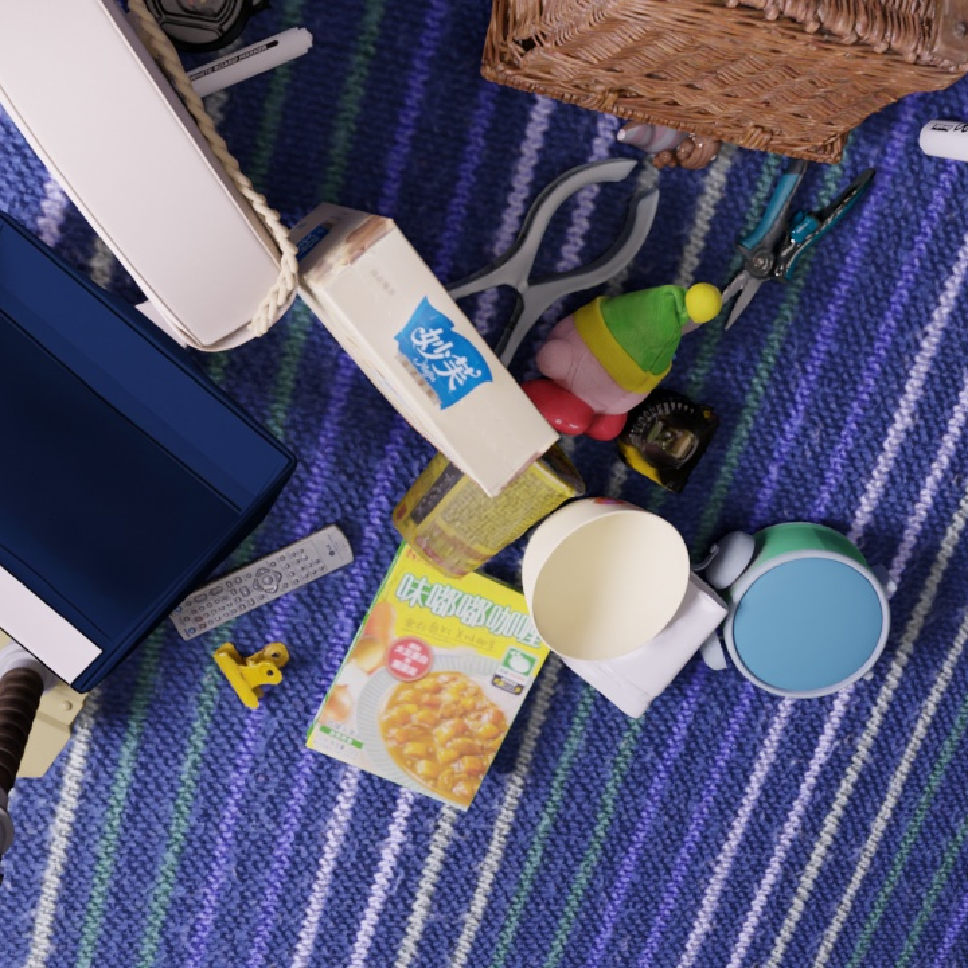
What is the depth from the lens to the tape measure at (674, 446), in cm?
88.0
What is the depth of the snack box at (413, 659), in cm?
90.0
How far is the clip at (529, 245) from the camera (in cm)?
83.1
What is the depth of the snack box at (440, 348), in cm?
73.2
